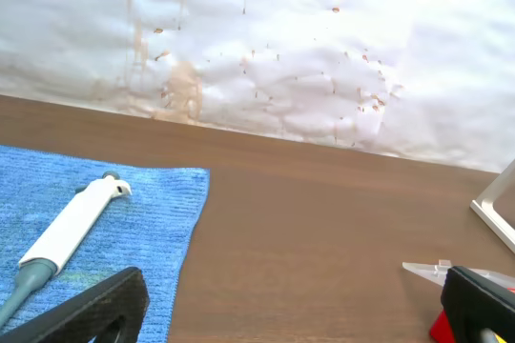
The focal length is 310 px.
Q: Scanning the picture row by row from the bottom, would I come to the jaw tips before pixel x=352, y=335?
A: Nope.
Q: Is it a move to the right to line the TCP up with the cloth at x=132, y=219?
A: Nope
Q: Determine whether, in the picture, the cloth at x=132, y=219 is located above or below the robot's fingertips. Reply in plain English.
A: In the picture, the cloth at x=132, y=219 is above the robot's fingertips.
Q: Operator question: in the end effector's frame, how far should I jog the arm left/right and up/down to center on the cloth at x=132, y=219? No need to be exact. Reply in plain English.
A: It's 187mm to the left and 126mm down.
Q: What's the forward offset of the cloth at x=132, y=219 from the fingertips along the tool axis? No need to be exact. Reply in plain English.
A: About 202mm.
